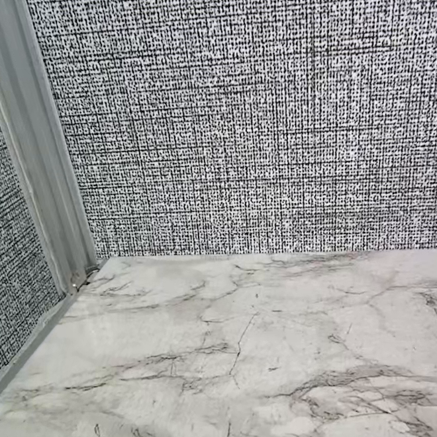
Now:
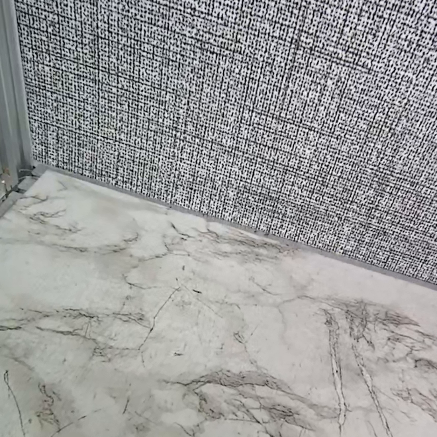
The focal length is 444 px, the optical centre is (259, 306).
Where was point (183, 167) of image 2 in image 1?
[234, 215]
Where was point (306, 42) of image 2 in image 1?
[320, 45]
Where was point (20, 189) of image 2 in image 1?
[88, 281]
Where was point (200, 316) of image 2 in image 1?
[287, 330]
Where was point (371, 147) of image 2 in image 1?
[416, 123]
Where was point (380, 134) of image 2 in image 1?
[421, 106]
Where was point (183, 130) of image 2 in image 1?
[226, 178]
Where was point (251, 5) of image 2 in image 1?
[261, 33]
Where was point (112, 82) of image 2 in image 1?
[153, 157]
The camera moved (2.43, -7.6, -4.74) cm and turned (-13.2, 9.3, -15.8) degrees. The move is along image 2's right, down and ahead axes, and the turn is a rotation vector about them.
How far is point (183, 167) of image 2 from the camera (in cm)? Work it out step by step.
In image 1: (234, 215)
Lens distortion: small, but non-square pixels can throw off triangulation
Depth by eye ≈ 51.1 cm
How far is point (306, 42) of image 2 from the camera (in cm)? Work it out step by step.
In image 1: (320, 45)
Lens distortion: small, but non-square pixels can throw off triangulation
Depth by eye ≈ 41.9 cm
